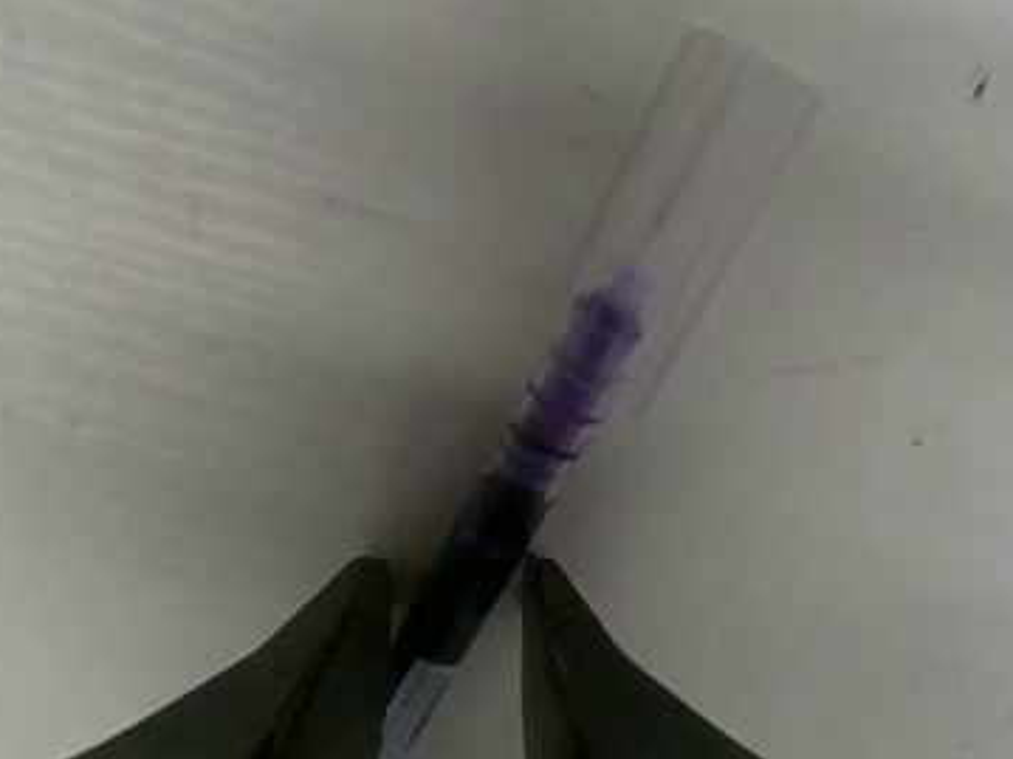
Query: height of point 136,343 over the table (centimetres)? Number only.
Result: 0.0
